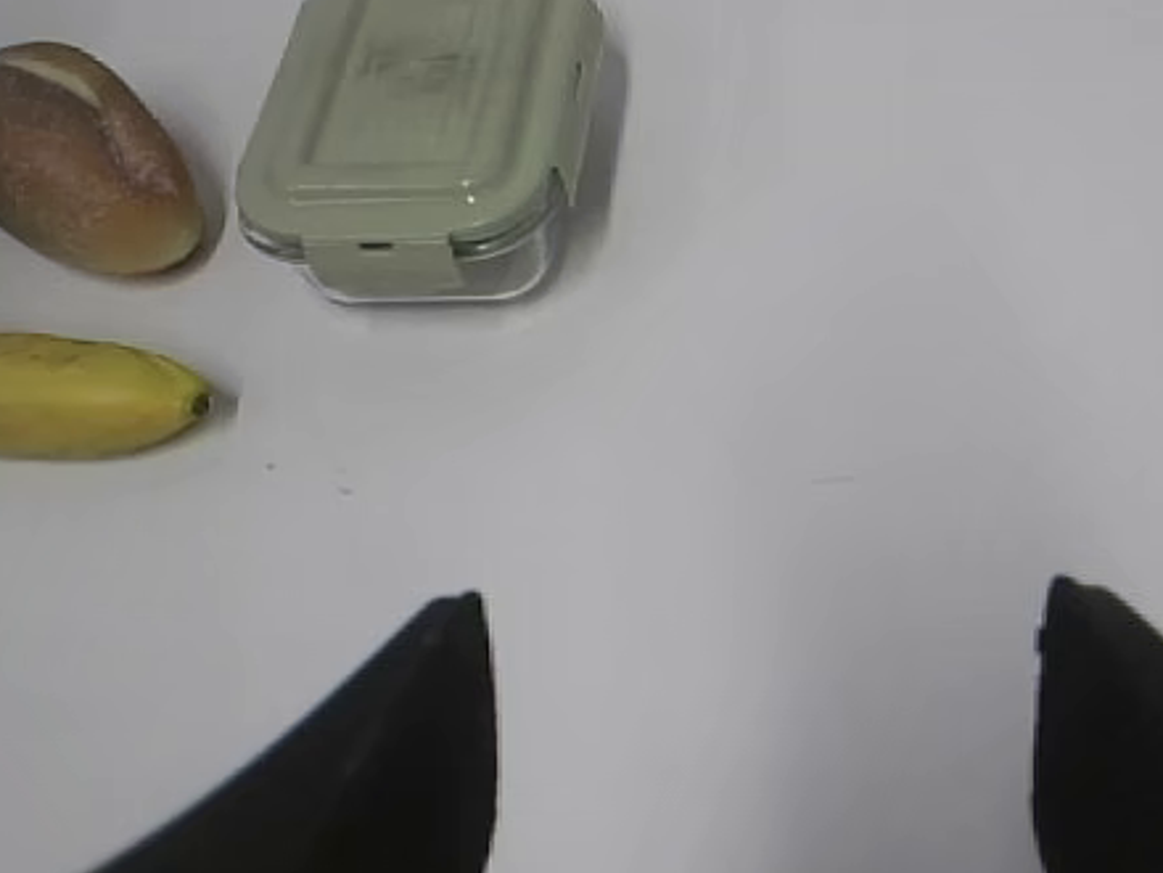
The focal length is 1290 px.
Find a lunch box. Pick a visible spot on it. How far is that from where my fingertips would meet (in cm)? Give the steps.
Where the fingertips would meet: pixel (762, 683), depth: about 12.1 cm
Lunch box: pixel (416, 109), depth: about 41.8 cm
Forward = object depth - fingertip depth = 41.8 - 12.1 = 29.7 cm
Right of the fingertips: about -11.4 cm
Down from the fingertips: about -12.2 cm
Straight-line distance = sqrt(forward^2 + right^2 + down^2) = sqrt(29.7^2 + (-11.4)^2 + (-12.2)^2) = 34.1 cm
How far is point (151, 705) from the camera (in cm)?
37.1
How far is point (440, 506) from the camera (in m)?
0.401
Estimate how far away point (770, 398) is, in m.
0.414
